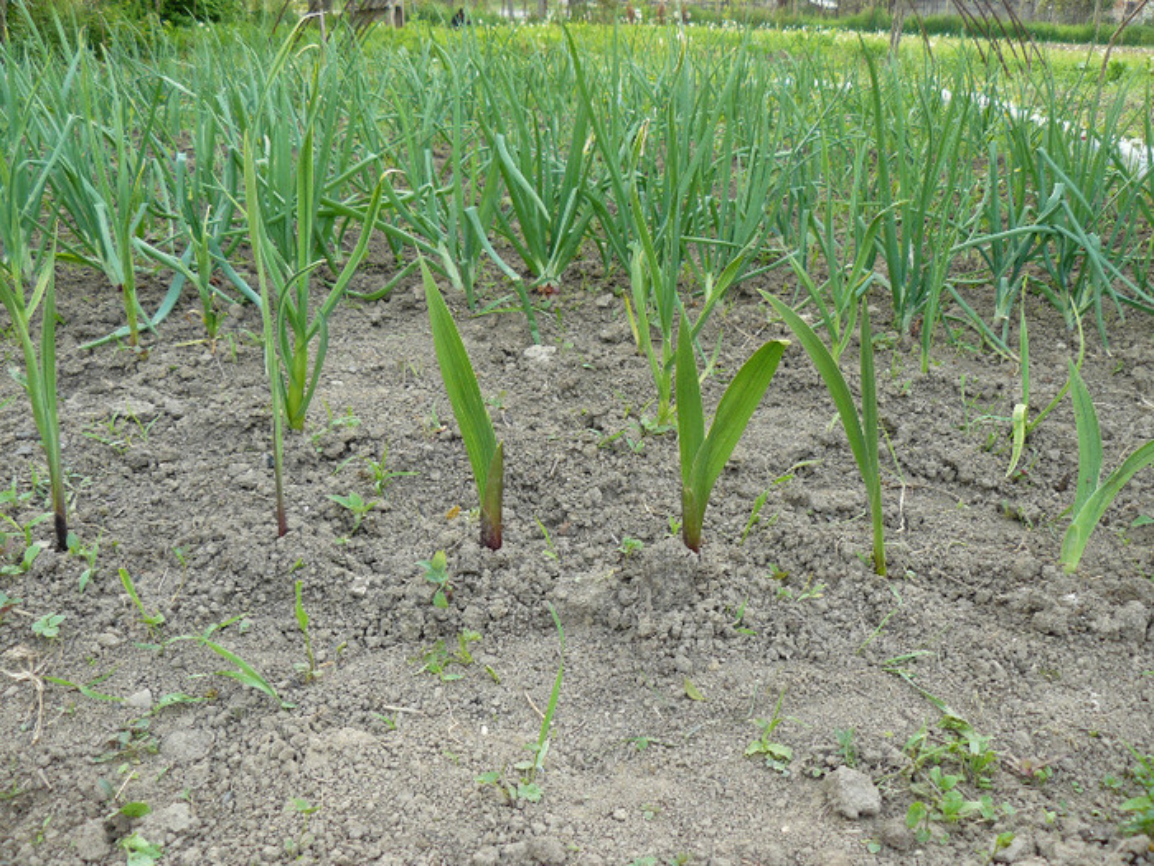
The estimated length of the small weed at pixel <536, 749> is 12.9 centimetres.
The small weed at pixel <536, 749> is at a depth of 86.1 centimetres.
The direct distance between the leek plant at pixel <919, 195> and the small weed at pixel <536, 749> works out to 75.9 centimetres.
